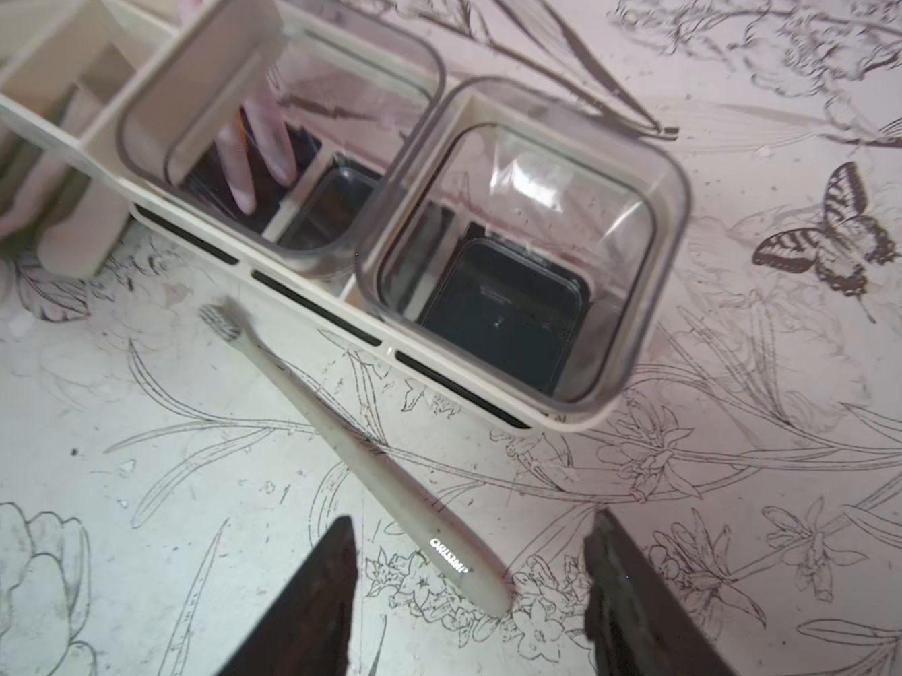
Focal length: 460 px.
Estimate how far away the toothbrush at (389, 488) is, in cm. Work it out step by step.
Real size ≈ 18.5 cm
Edges: (209, 304), (508, 610)
Size in the image = √((508 − 209)² + (610 − 304)²) = 428 px
Depth = focal length × real size ÷ size in the image = 460 × 18.5 ÷ 428 = 19.9 cm
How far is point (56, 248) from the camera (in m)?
0.220
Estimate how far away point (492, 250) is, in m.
0.224
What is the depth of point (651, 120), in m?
0.270
